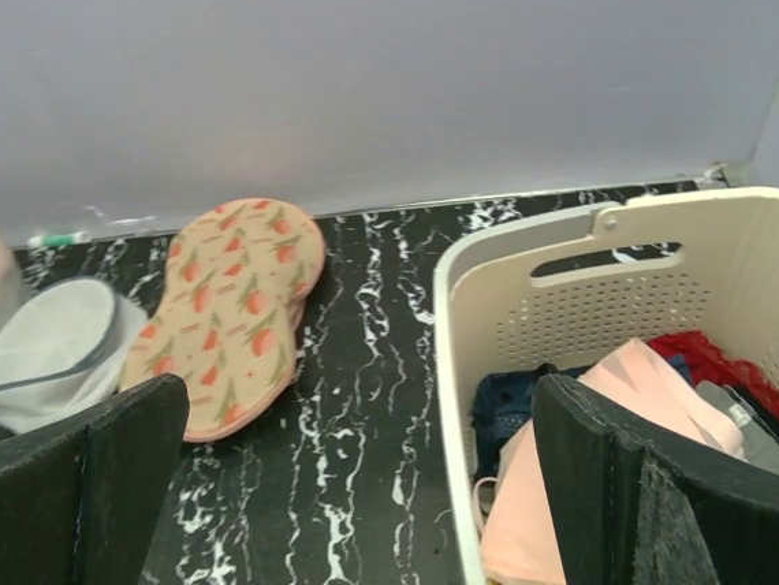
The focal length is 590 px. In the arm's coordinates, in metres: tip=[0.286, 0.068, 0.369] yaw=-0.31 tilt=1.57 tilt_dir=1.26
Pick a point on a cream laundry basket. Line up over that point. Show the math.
Cream laundry basket: at (453, 325)
Going straight down, the gripper lands: below the image
Error right in the image: about 0.024 m
Error up in the image: about 0.156 m
Image right, in the arm's axes = (cos(yaw), sin(yaw)) = (cos(-0.31), sin(-0.31)) = (0.952, -0.305)
Image up, in the arm's axes = (-sin(yaw), cos(yaw)) = (0.305, 0.952)
Move = error right * image right + error up * image up = 0.024 * (0.952, -0.305) + 0.156 * (0.305, 0.952) = (0.070, 0.141) m
New position = tip + move = (0.286, 0.068) + (0.070, 0.141) = (0.356, 0.209) m
Length of the move = sqrt(0.070^2 + 0.141^2) = 0.157 m
Already lined up (within 0.02 m)? 0.157 >= 0.02, so no
